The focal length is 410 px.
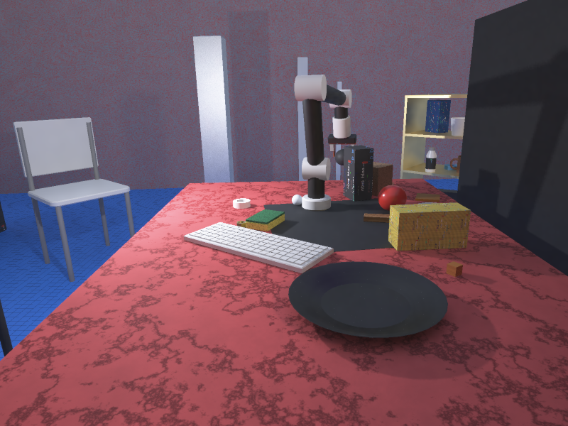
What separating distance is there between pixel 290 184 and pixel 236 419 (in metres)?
1.20

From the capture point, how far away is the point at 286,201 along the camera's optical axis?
1.36 metres

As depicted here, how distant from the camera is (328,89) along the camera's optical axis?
1.22 metres

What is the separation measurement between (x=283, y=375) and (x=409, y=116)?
71.00 inches

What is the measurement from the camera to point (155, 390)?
0.51 metres

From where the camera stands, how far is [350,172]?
1343 mm

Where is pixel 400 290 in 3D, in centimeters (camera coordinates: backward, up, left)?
(-73.8, -14.0, -21.1)

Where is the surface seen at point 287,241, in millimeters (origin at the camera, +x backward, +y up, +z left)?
(-956, -68, -9)

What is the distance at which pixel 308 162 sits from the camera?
122.3cm

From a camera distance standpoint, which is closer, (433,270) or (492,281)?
(492,281)

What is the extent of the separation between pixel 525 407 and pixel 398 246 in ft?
1.56

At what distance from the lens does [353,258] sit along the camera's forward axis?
893 mm

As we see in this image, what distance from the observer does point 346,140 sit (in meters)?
1.61

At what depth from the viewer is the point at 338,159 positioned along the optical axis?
5.420 ft

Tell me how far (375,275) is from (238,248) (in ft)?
1.05

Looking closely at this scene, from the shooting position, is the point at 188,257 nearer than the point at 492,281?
No

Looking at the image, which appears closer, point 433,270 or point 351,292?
point 351,292

